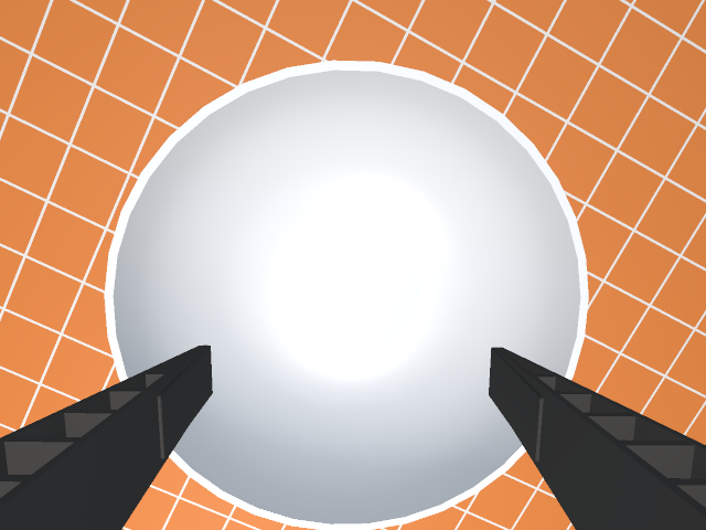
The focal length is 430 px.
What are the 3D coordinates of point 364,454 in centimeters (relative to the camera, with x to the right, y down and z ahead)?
(0.5, 8.4, 18.9)

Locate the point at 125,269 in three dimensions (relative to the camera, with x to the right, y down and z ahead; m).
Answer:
(-0.080, 0.002, 0.149)

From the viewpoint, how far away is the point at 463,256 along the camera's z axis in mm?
194

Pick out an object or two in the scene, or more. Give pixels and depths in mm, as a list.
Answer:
- bowl [346, 289]: 201 mm

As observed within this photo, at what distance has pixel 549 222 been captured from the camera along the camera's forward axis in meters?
0.158

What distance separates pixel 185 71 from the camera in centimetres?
18.7

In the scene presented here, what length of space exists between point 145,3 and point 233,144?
0.082 metres

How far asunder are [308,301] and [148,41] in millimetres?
134

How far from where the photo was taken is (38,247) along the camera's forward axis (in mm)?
196

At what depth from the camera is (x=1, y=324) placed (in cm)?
20.1

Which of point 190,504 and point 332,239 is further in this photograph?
point 190,504

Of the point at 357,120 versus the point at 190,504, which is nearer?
the point at 357,120

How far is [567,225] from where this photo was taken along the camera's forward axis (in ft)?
0.492

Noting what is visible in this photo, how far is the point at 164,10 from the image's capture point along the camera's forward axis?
0.599ft

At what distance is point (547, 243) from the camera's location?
0.163 meters

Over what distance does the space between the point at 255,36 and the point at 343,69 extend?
0.072 meters

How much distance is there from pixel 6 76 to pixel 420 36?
0.181 metres

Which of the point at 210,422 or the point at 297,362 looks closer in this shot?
the point at 210,422
